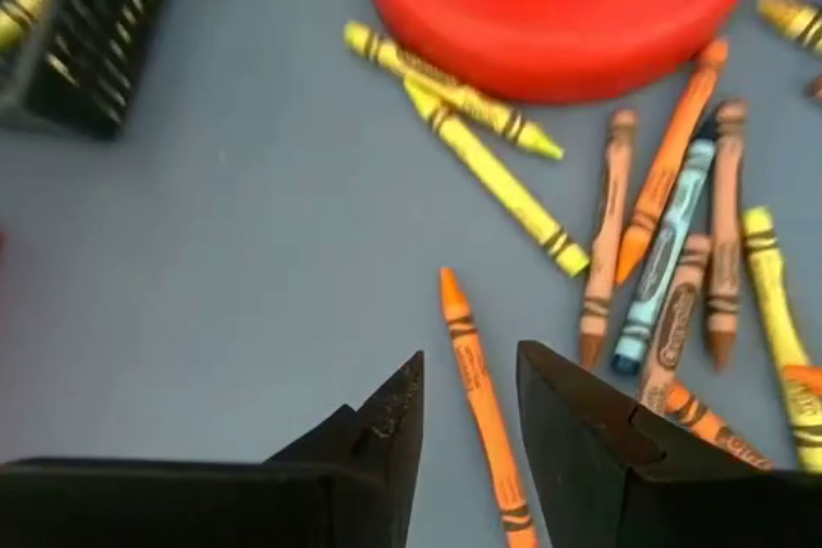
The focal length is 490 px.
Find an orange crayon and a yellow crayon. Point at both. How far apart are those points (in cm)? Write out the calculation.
Orange crayon: pixel (653, 198), depth ≈ 16.2 cm
Yellow crayon: pixel (507, 189), depth ≈ 16.6 cm
Gap in the image plane ≈ 4.8 cm
Depth gap = 16.6 - 16.2 = 0.4 cm
Distance = √(gap in the image plane² + depth gap²) = √(4.8² + 0.4²) = 4.8 cm
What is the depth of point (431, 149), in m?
0.177
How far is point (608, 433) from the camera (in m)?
0.066
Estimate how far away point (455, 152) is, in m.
0.176
